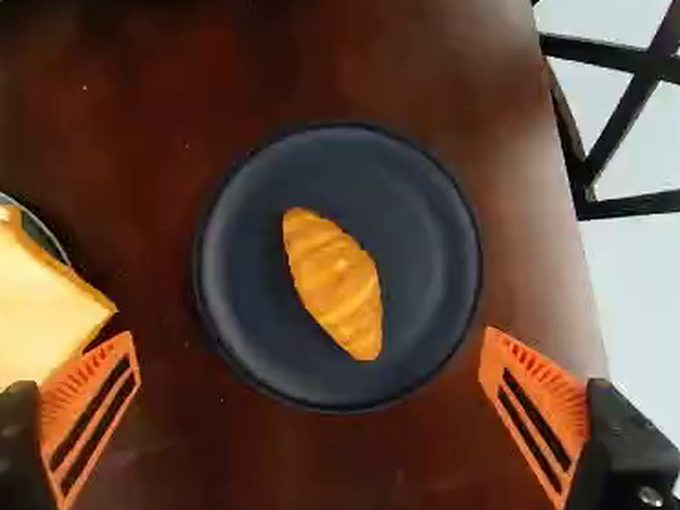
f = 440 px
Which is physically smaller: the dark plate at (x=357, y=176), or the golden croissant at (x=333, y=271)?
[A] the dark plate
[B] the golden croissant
B
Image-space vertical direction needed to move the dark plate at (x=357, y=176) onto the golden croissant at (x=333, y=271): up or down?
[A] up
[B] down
B
